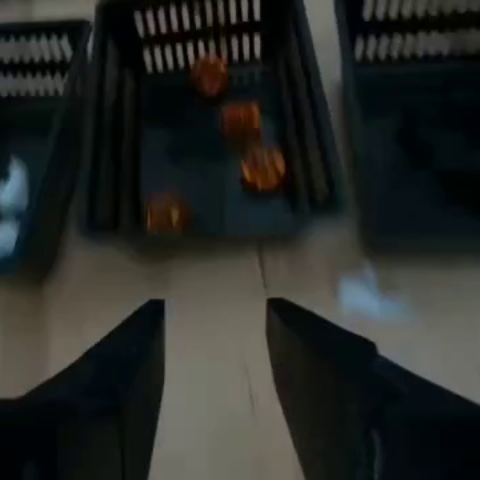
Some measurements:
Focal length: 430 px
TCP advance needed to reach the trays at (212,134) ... 16.6 cm.
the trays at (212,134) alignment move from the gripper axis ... 0.3 cm to the right, 2.9 cm up.
